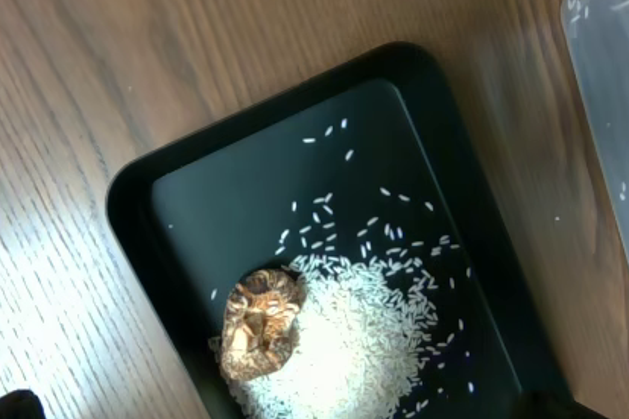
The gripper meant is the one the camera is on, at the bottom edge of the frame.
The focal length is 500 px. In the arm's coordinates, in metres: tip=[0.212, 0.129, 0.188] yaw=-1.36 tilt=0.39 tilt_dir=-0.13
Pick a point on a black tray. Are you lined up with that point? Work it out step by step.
Black tray: pixel (199, 202)
Going straight down, the gripper lands at: (229, 265)
Error right in the picture ≈ -0.018 m
Error up in the picture ≈ 0.037 m
Picture right, in the arm's axes = (cos(yaw), sin(yaw)) = (cos(-1.36), sin(-1.36)) = (0.209, -0.978)
Picture up, in the arm's axes = (-sin(yaw), cos(yaw)) = (0.978, 0.209)
Move = error right × picture right + error up × picture up = -0.018 × (0.209, -0.978) + 0.037 × (0.978, 0.209) = (0.032, 0.025) m
Goal = tip + move = (0.212, 0.129) + (0.032, 0.025) = (0.244, 0.154) m
Distance to move = √(0.032² + 0.025²) = 0.041 m
Lined up (within 0.02 m)? 0.041 ≥ 0.02, so no
